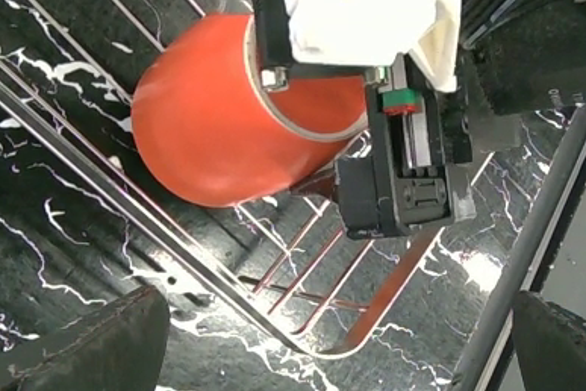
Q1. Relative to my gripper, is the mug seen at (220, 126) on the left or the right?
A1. left

